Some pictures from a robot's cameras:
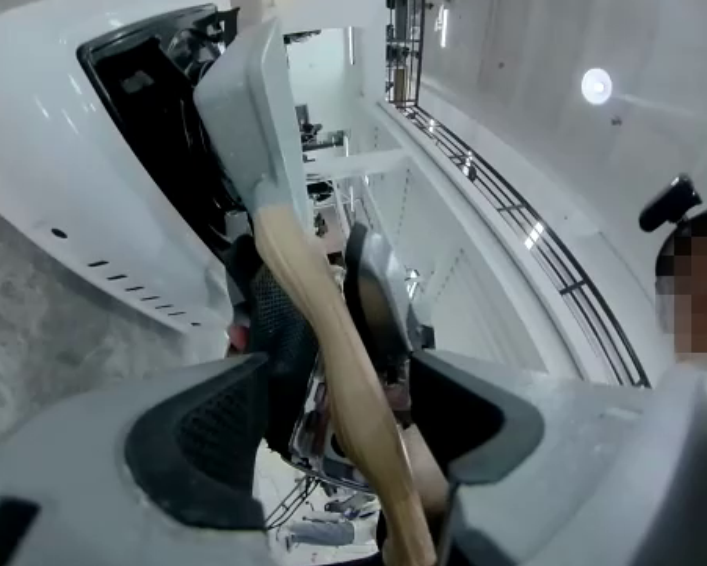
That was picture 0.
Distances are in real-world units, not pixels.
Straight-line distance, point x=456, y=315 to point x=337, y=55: 5.96 metres.
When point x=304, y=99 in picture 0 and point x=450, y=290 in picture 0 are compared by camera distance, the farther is point x=304, y=99 in picture 0.
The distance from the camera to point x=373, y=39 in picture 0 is 2.99 metres.
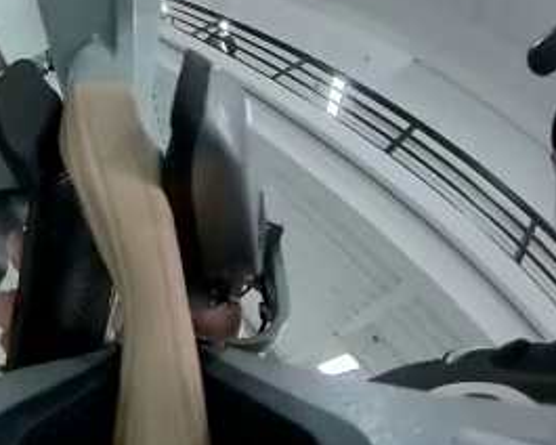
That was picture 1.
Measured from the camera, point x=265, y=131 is 2.23 metres away.
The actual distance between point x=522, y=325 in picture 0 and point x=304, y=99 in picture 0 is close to 6.19 metres.
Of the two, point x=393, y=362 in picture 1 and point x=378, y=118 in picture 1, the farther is point x=393, y=362 in picture 1.
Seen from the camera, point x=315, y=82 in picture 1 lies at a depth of 2.84 metres.
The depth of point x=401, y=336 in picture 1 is 2.85 metres.
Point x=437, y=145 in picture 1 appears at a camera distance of 2.57 metres.
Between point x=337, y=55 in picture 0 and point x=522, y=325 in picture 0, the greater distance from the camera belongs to point x=337, y=55 in picture 0.
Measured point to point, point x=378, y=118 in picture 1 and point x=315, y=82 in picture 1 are 0.65 metres apart.
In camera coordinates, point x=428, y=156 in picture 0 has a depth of 2.88 metres.
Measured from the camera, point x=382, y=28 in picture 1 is 3.29 metres away.
